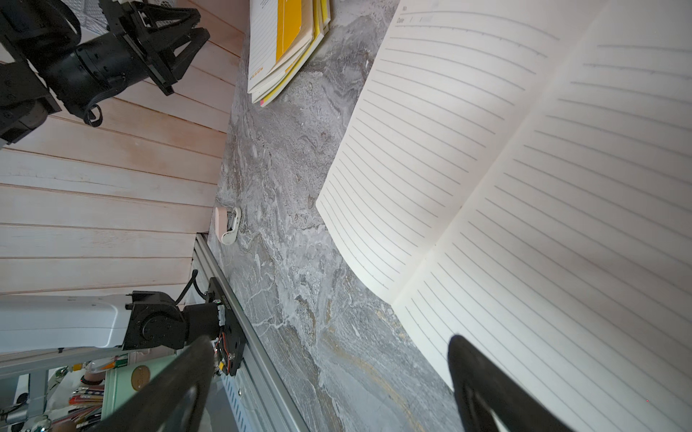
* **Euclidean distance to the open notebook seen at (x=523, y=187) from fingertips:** 5.2 inches
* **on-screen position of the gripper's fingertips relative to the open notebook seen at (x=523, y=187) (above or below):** below
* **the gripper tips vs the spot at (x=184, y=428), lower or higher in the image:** higher
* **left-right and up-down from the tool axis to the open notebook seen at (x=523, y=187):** 4.2 inches to the right; 1.5 inches up
